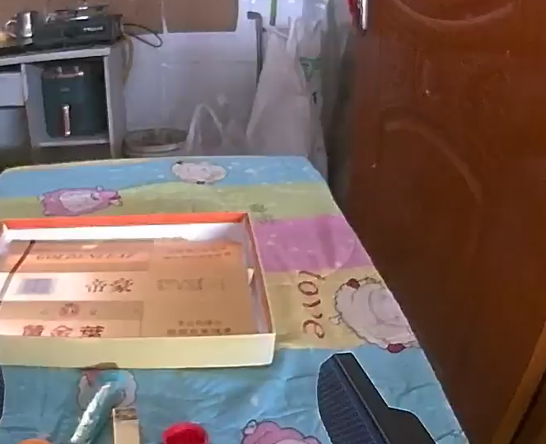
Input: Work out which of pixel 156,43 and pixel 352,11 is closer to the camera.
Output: pixel 352,11
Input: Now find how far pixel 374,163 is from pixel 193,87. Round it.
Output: roughly 1.3 metres
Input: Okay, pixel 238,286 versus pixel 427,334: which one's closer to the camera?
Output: pixel 238,286
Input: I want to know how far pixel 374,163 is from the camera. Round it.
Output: roughly 1.2 metres
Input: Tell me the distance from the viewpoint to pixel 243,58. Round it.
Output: roughly 2.3 metres
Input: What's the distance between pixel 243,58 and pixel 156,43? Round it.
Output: roughly 0.4 metres
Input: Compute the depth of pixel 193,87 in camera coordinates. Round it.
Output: roughly 2.3 metres
